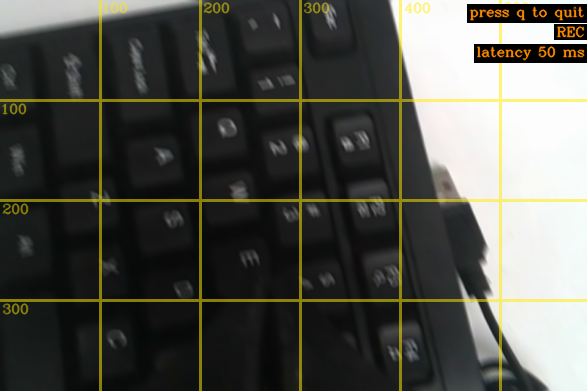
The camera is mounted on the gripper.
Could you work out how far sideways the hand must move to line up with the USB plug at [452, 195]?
5.9 cm right.
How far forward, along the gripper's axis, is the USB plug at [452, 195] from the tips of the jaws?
4.7 cm.
